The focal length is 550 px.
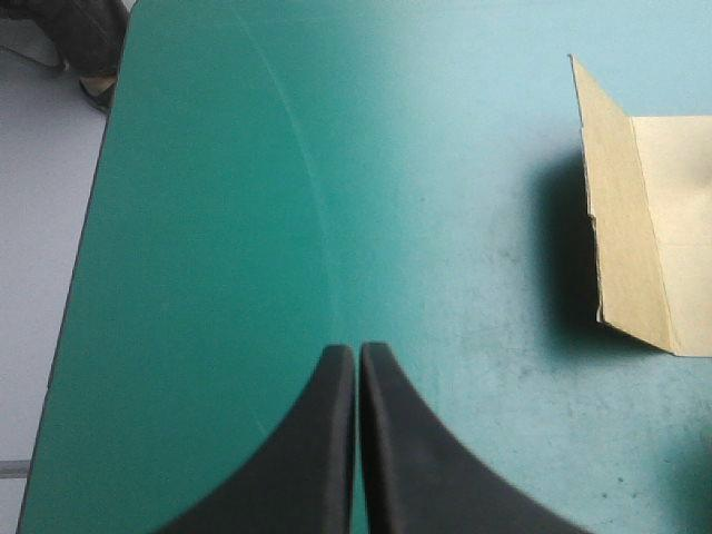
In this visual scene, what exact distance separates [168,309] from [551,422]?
267 millimetres

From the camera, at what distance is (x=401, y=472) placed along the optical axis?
0.232ft

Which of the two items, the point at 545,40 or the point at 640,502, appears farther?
the point at 545,40

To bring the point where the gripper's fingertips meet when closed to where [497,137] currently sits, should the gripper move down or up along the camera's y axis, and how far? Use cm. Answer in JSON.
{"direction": "up", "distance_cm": 11.0}

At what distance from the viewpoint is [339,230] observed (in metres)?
0.41

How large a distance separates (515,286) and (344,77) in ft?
0.73

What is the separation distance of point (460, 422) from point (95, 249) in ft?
0.96

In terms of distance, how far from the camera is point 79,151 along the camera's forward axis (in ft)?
4.77

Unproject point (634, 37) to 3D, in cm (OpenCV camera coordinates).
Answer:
(22.8, -16.4, 44.9)

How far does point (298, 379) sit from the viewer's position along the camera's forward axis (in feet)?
1.20

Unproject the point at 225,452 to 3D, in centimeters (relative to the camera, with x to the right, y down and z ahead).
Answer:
(-8.1, 13.6, 35.3)

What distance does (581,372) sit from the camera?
1.159 ft

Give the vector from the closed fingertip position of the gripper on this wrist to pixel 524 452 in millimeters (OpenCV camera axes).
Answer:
(104, 99, 218)

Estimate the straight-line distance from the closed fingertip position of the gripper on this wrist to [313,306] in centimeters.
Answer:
26.7

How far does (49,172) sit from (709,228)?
147.3cm

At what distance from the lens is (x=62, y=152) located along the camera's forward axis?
145.3cm

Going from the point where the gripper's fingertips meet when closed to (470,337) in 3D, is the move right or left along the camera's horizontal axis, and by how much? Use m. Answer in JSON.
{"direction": "right", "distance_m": 0.077}

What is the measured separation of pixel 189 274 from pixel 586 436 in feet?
0.94

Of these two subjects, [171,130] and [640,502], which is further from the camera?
[171,130]

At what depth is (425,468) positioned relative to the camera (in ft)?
0.23

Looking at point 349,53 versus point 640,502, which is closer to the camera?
point 640,502

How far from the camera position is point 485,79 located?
0.45 m

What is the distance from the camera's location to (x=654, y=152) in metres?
0.41

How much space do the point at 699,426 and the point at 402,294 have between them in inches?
7.71

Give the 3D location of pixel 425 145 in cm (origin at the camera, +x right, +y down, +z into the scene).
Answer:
(5.7, -7.4, 42.9)
